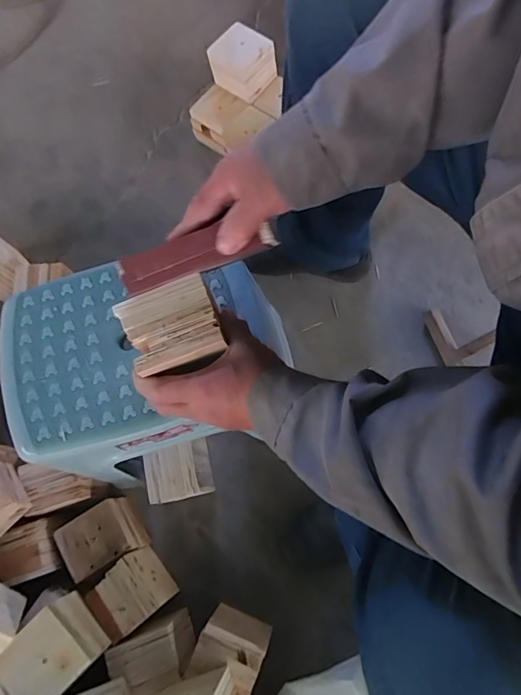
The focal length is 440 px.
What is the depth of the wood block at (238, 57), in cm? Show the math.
Endpoints: (217, 39), (268, 86)
Actual size ≈ 13.7 cm
Size in the image = √((268 − 217)² + (86 − 39)²) = 69 px
Depth = focal length × actual size ÷ size in the image = 440 × 13.7 ÷ 69 = 87.4 cm
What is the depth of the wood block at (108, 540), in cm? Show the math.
Endpoints: (62, 558), (138, 515)
Actual size ≈ 13.9 cm
Size in the image = √((138 − 62)² + (558 − 515)²) = 87 px
Depth = focal length × actual size ÷ size in the image = 440 × 13.9 ÷ 87 = 70.3 cm
